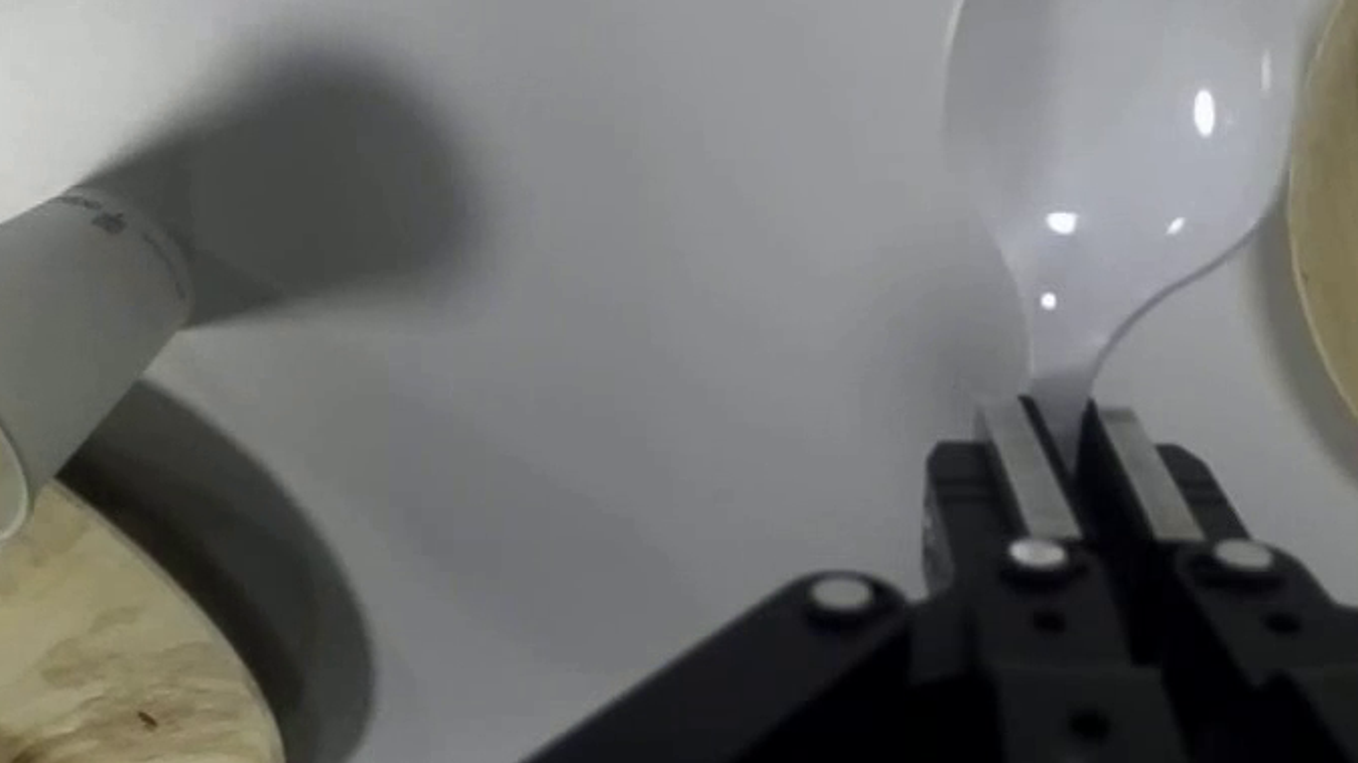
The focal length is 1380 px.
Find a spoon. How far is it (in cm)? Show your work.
Pixel: (1123, 43)
Opposite edges: (943, 126), (1288, 126)
Size in pixels = 1288 - 943 = 345 px
Physical size ≈ 4.1 cm
Distance = focal length · physical size / size in pixels = 1380 · 4.1 / 345 = 16.4 cm
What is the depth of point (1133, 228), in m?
0.17
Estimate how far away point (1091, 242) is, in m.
0.17
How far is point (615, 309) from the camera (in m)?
0.39
